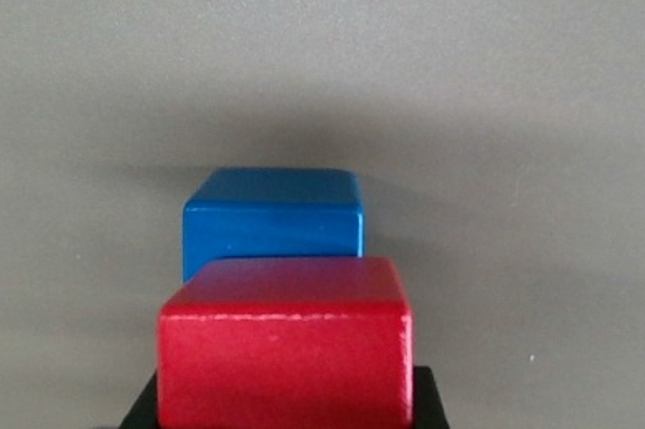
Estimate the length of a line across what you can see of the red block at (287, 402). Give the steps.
Real size ≈ 5.0 cm
Opposite edges: (160, 402), (411, 402)
Size in the image = 411 − 160 = 251 px
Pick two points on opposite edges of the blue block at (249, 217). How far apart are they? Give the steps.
Real size ≈ 4.9 cm
Opposite edges: (183, 227), (361, 202)
Size in the image = √((361 − 183)² + (227 − 202)²) = 180 px
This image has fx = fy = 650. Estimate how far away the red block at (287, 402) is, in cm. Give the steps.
Distance from the camera = focal length × real size ÷ size in the image = 650 × 5.0 ÷ 251 = 12.9 cm
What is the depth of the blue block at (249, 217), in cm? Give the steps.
Distance from the camera = focal length × real size ÷ size in the image = 650 × 4.9 ÷ 180 = 17.7 cm
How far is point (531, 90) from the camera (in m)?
0.216
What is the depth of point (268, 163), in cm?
21.9
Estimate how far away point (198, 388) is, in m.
0.126
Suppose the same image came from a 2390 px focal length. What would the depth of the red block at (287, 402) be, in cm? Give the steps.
Distance from the camera = focal length × real size ÷ size in the image = 2390 × 5.0 ÷ 251 = 47.6 cm
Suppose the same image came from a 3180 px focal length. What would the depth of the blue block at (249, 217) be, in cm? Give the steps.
Distance from the camera = focal length × real size ÷ size in the image = 3180 × 4.9 ÷ 180 = 86.6 cm
